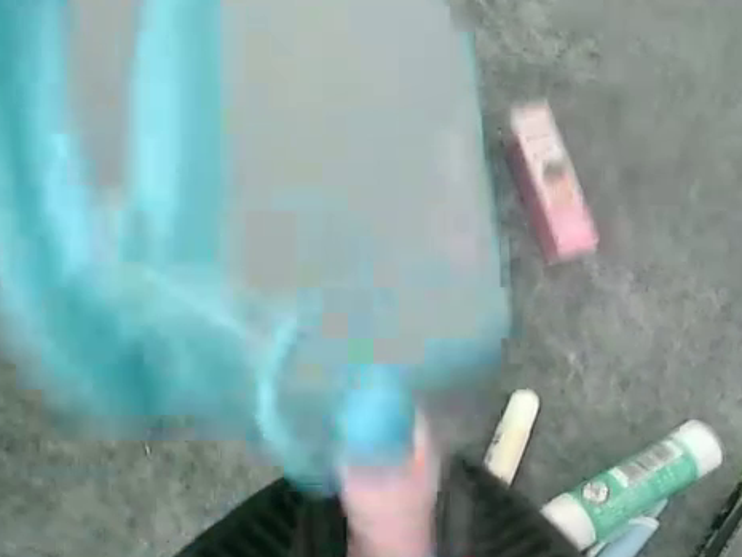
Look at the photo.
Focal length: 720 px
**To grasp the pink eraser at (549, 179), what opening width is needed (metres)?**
0.022

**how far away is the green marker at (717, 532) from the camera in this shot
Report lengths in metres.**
0.282

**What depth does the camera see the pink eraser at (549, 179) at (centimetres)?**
27.6

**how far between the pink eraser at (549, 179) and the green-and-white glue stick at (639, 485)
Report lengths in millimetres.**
120

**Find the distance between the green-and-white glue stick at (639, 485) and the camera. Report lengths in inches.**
10.4

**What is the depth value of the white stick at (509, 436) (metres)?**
0.265

